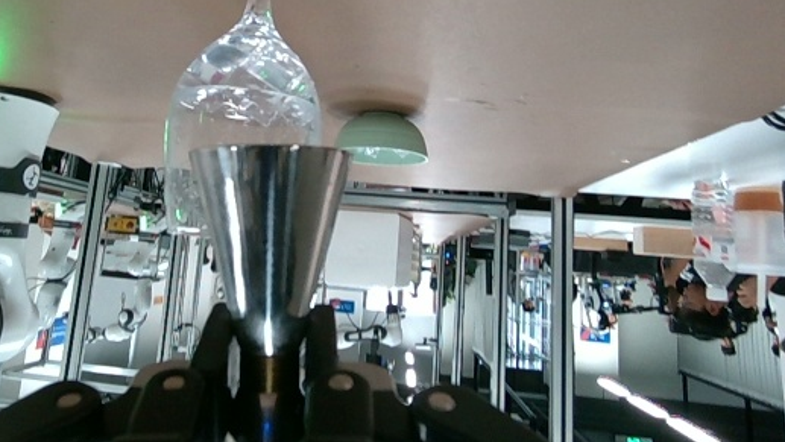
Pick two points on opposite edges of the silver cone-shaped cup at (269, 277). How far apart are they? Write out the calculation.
Physical size: about 4.8 cm
Edge pixels: (269, 146), (269, 356)
Size in pixels = 356 - 146 = 210 px
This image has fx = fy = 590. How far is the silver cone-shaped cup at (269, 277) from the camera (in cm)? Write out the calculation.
Distance = focal length * physical size / size in pixels = 590 * 4.8 / 210 = 13.5 cm
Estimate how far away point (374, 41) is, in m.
0.55
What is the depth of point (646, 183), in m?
1.22
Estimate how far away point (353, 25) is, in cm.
51.4
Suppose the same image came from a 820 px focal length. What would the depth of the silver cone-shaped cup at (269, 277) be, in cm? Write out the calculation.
Distance = focal length * physical size / size in pixels = 820 * 4.8 / 210 = 18.7 cm
